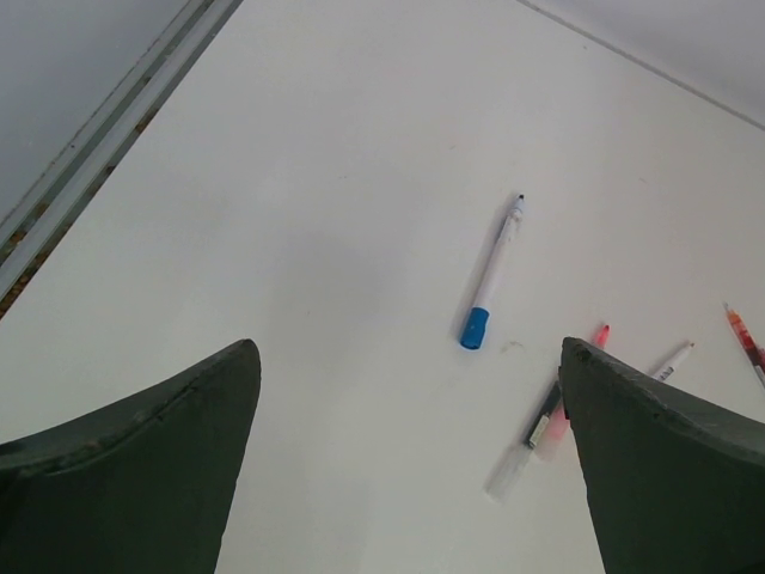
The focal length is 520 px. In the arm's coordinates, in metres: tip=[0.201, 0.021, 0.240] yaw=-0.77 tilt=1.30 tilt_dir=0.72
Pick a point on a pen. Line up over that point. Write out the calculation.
Pen: at (472, 334)
Going straight down, the gripper lands at: (318, 444)
Gap right in the image ≈ 0.114 m
Gap up in the image ≈ 0.087 m
Image right, in the arm's axes = (cos(yaw), sin(yaw)) = (cos(-0.77), sin(-0.77)) = (0.718, -0.696)
Image up, in the arm's axes = (-sin(yaw), cos(yaw)) = (0.696, 0.718)
Move = gap right × image right + gap up × image up = 0.114 × (0.718, -0.696) + 0.087 × (0.696, 0.718) = (0.142, -0.017) m
Goal = tip + move = (0.201, 0.021) + (0.142, -0.017) = (0.343, 0.004) m
Distance to move = √(0.142² + (-0.017)²) = 0.143 m
Lined up before moving (within 0.02 m)? 0.143 ≥ 0.02, so no
